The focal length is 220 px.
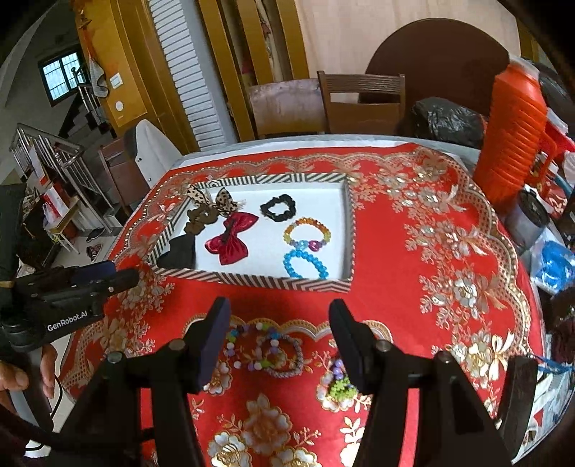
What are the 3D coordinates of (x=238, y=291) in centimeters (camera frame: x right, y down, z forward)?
(-5.6, 6.5, 30.9)

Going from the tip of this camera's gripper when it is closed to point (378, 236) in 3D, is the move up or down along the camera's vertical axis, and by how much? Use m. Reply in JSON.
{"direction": "up", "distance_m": 0.052}

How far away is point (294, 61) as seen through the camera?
0.738 m

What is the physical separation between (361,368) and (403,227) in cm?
32.1

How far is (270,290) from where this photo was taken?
0.300 m

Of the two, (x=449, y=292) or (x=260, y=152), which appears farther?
(x=260, y=152)

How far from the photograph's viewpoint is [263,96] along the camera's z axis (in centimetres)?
87.7

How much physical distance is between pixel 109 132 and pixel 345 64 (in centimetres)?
346.4

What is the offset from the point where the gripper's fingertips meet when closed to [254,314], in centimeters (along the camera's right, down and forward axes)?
(-3.2, 5.5, 15.3)

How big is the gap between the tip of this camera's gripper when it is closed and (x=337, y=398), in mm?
155

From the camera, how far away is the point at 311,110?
876 millimetres

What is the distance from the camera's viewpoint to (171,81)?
0.834 meters

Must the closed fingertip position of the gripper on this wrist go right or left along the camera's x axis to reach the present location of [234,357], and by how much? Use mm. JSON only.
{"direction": "left", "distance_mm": 55}

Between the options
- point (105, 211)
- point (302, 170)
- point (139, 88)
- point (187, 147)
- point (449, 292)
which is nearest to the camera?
point (449, 292)

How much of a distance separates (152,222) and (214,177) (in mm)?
196

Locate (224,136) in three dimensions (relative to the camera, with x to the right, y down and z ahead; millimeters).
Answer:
(-307, -627, 1124)

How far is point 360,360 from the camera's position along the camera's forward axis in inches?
2.85

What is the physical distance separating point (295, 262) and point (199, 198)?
251mm

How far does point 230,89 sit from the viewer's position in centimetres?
88.8

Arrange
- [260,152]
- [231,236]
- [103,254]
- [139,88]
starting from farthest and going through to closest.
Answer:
1. [103,254]
2. [139,88]
3. [260,152]
4. [231,236]

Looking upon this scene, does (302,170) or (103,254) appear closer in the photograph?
(302,170)

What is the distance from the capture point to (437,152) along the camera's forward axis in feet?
1.290

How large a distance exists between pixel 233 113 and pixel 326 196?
0.916 meters

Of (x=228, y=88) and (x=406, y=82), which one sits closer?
(x=406, y=82)

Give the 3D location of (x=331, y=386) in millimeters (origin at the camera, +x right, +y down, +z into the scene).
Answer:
(60, 158, 204)

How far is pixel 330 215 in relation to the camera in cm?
36.8

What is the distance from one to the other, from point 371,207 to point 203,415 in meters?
0.414
